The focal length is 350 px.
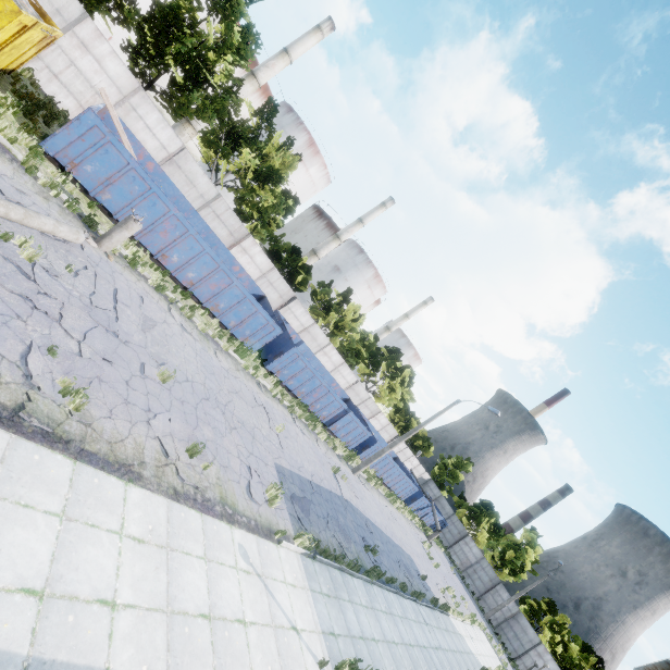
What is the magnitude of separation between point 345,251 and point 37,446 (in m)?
63.0

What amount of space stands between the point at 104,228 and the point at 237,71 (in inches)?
3078

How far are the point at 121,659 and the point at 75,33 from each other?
72.3 ft

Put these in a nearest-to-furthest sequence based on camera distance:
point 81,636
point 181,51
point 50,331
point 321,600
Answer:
point 81,636, point 50,331, point 321,600, point 181,51

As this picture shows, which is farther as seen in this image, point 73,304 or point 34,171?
point 34,171

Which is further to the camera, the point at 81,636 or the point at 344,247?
the point at 344,247

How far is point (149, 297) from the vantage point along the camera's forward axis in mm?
12206

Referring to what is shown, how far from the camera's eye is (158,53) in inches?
692

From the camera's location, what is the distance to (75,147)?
11789 millimetres

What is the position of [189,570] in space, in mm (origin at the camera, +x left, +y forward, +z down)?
(2681, 6322, 4344)

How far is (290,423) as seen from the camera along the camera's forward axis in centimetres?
1813

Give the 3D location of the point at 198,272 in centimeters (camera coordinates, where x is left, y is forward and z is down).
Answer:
(614, 1558, -280)

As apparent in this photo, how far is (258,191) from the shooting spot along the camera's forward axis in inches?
847

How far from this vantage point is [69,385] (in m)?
6.36

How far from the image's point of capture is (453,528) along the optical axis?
4622 centimetres

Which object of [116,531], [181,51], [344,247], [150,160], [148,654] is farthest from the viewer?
[344,247]

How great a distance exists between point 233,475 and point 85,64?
1918 cm

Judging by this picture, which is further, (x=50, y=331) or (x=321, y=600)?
(x=321, y=600)

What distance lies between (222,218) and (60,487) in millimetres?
18842

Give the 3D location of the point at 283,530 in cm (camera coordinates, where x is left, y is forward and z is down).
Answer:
(147, 979, 555)

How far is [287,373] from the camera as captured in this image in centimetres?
2076

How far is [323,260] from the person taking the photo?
66796mm

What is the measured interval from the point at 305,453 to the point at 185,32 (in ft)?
71.4
